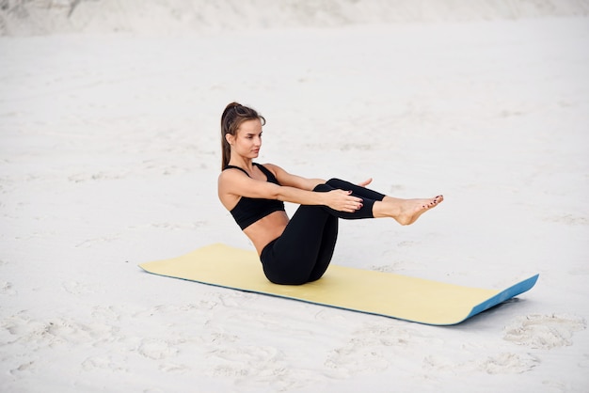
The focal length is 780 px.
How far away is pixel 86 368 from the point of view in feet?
11.8

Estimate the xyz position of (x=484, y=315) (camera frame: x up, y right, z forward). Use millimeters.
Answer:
(-638, 1017, 4203)

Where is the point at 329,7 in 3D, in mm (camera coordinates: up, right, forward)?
(3847, 719, 15977)

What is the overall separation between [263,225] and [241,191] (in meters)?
0.27

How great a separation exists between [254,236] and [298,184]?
0.44m

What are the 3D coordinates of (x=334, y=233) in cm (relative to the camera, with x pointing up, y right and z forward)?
(-21, 23, 448)

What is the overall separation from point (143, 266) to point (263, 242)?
3.16 ft

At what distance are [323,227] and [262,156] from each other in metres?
4.40

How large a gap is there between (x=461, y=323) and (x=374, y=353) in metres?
0.60

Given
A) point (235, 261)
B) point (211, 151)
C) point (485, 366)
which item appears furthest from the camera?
point (211, 151)

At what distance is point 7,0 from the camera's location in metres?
14.9

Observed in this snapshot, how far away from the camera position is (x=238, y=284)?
15.5 ft

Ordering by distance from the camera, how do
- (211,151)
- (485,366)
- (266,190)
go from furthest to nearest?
(211,151), (266,190), (485,366)

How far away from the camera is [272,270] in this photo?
4555mm

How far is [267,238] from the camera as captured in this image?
4602mm

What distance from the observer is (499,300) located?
4.20m

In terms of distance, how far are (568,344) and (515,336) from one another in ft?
0.83

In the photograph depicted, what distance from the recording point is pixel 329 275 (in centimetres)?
486

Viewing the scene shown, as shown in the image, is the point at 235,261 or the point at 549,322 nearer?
the point at 549,322

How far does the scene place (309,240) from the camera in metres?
4.34

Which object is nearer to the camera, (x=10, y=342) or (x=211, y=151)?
(x=10, y=342)

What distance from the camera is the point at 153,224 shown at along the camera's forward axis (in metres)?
6.21

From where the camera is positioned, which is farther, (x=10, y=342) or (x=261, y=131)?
(x=261, y=131)
